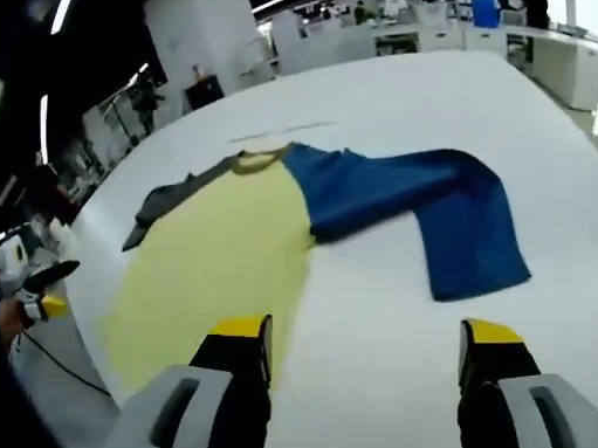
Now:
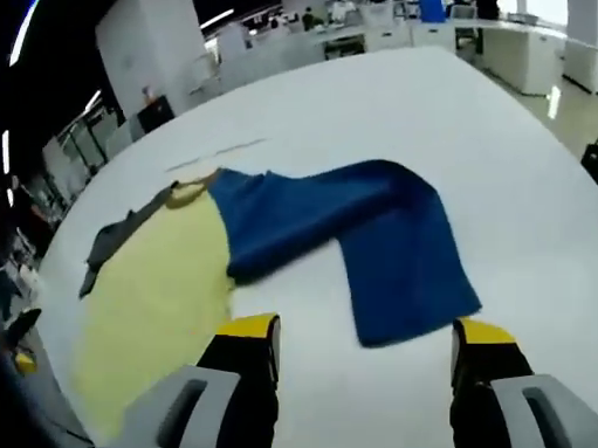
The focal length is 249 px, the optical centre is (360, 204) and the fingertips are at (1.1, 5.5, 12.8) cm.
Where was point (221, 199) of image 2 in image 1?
[297, 169]
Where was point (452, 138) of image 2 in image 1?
[509, 139]
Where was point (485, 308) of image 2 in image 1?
[533, 278]
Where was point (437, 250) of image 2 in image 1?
[499, 227]
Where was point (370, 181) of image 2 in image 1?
[442, 166]
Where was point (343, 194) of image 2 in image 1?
[418, 175]
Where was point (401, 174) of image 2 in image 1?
[471, 163]
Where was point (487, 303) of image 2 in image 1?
[535, 274]
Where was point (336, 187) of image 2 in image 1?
[412, 168]
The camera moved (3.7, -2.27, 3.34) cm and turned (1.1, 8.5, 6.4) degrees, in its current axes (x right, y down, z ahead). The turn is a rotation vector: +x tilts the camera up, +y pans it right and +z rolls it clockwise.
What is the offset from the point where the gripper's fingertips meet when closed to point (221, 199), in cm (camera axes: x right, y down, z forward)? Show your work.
Match in image 1: (297, 169)
Lens distortion: too large to triangulate
Depth by eye ≈ 29.0 cm
Right of the camera ≈ -18.2 cm
Down from the camera ≈ -0.7 cm
From the fingertips = (right, down, depth) - fingertips = (-18.2, -0.7, 29.0) - (1.1, 5.5, 12.8) = (-19.3, -6.2, 16.2) cm
Is that point where the fingertips would close? no
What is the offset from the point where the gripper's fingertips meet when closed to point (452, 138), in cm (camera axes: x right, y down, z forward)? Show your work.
Match in image 1: (509, 139)
Lens distortion: too large to triangulate
Depth by eye ≈ 29.8 cm
Right of the camera ≈ 11.8 cm
Down from the camera ≈ -8.6 cm
From the fingertips = (right, down, depth) - fingertips = (11.8, -8.6, 29.8) - (1.1, 5.5, 12.8) = (10.7, -14.1, 17.0) cm
Is that point where the fingertips would close? no
